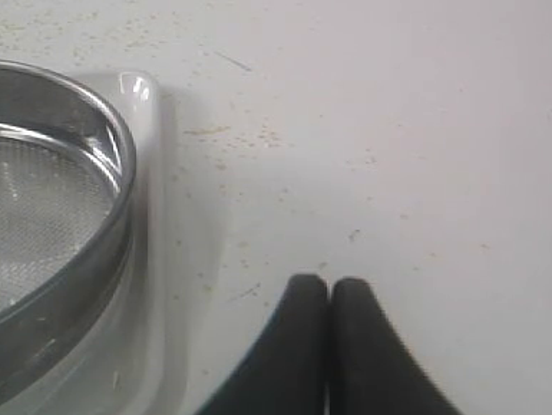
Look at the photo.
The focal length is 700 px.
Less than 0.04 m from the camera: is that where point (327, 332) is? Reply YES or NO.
NO
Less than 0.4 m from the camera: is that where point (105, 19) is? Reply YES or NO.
NO
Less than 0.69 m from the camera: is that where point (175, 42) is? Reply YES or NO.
YES
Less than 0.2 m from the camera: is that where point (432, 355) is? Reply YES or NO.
NO
